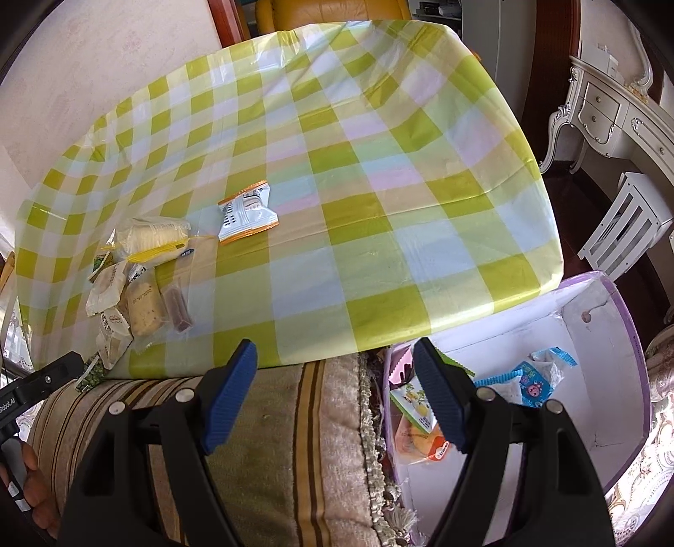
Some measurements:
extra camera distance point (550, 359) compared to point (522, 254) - 3.0 cm.
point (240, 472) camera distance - 10.2 cm.
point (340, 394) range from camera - 16.8 cm.
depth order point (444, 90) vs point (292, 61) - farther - Point (292, 61).
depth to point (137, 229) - 19.3 cm.
